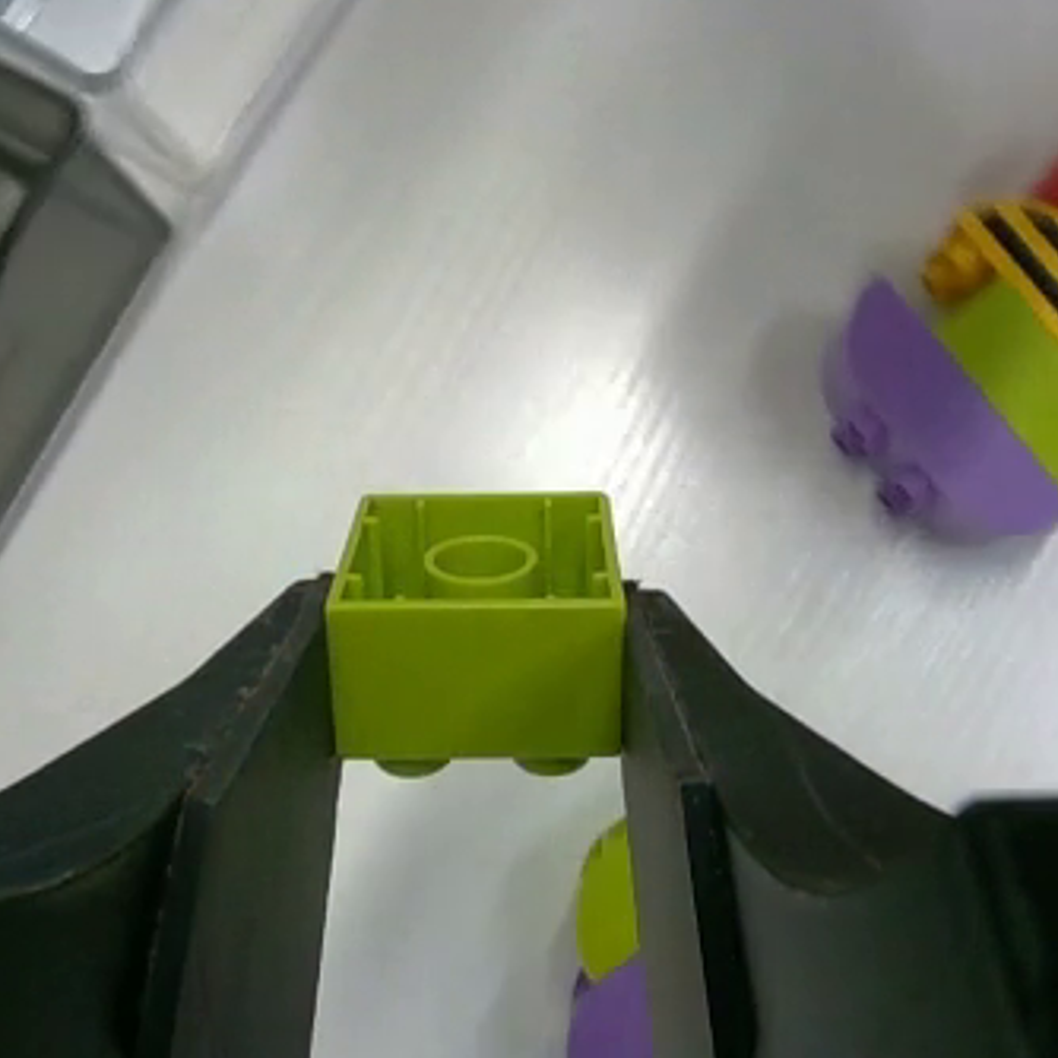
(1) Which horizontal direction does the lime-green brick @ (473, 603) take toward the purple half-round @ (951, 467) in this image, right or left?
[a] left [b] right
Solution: [b] right
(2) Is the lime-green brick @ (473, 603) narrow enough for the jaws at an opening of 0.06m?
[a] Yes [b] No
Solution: [a] Yes
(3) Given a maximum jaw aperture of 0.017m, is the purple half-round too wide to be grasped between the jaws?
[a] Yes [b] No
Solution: [a] Yes
